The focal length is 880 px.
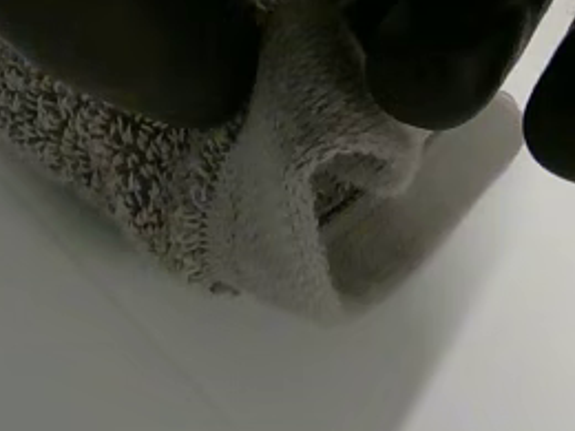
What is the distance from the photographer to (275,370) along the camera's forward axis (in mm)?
158

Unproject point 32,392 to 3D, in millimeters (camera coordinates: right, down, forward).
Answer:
(-38, 26, 133)

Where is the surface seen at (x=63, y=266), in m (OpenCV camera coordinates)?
(-0.037, 0.008, 0.147)

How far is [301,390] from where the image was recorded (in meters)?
0.16

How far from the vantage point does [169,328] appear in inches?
5.95

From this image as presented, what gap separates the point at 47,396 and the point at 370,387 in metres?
0.06

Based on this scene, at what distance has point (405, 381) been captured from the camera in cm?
17.5

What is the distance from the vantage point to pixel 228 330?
0.518ft

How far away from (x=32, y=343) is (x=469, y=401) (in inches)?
3.61

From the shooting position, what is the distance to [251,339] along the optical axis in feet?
0.52

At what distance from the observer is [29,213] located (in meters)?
0.15

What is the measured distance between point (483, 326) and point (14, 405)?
109 mm

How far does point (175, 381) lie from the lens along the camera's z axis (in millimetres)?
147

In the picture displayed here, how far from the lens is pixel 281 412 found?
0.15 meters

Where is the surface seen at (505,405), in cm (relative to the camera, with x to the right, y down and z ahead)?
(4.7, 4.1, 18.7)
